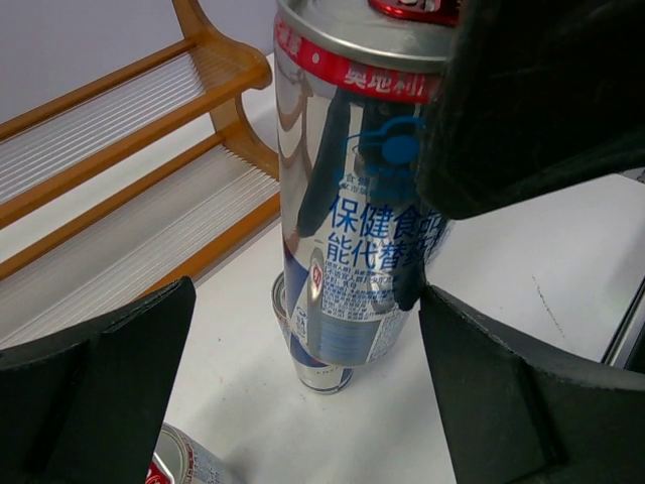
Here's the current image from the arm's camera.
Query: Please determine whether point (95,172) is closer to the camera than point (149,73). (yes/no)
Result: Yes
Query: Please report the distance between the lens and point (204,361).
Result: 14.9 in
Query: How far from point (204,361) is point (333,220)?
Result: 13.1 in
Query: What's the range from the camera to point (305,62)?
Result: 2.8 in
